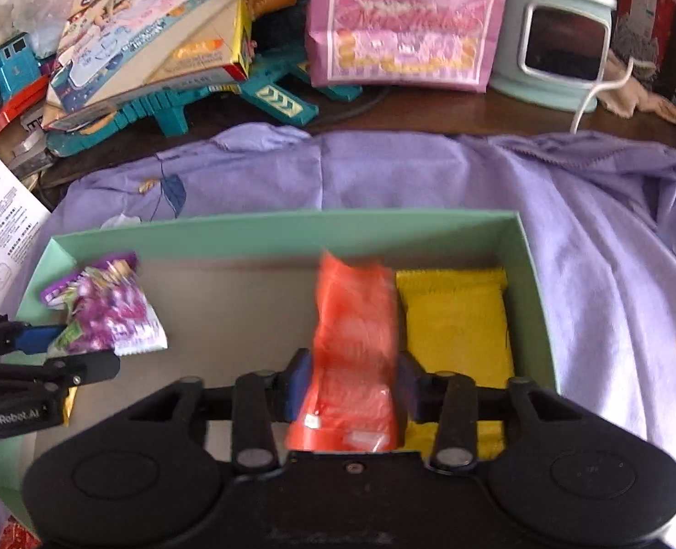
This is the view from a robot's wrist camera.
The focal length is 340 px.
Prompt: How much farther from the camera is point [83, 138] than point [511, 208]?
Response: approximately 9.1 centimetres

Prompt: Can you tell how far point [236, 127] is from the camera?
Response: approximately 31.7 centimetres

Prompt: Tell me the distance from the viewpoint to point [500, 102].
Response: approximately 34.1 centimetres

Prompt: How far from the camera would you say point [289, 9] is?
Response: approximately 35.9 centimetres

